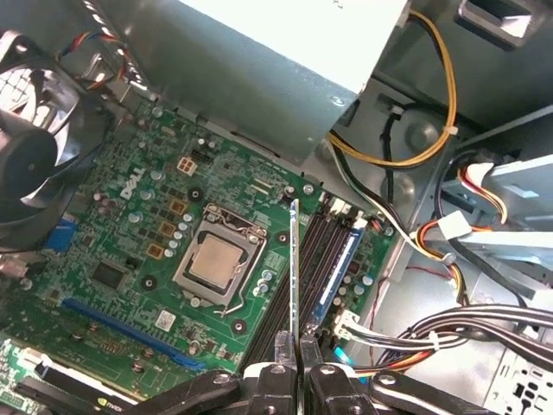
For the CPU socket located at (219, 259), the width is 5.0 centimetres.
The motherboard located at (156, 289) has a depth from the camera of 25.8 centimetres.
